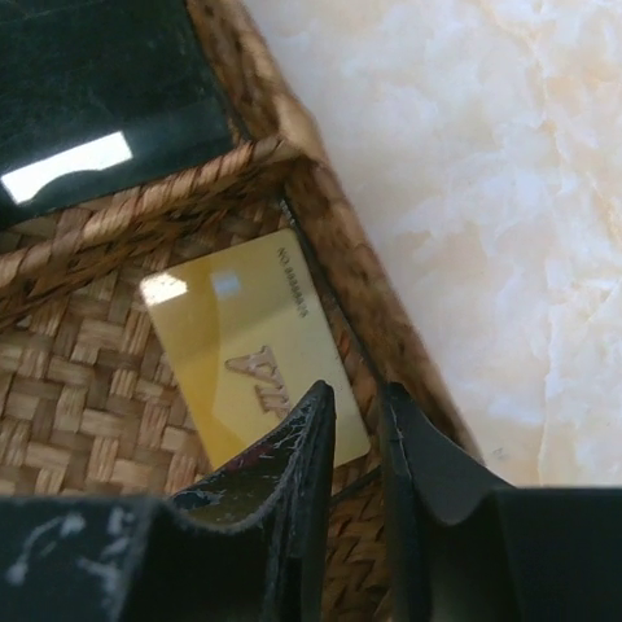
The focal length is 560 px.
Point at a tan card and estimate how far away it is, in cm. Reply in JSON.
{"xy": [233, 303], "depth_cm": 19.1}
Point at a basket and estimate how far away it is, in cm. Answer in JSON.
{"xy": [39, 411], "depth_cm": 18.0}
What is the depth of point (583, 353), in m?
0.23
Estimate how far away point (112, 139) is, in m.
0.18
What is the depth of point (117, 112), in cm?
17.5
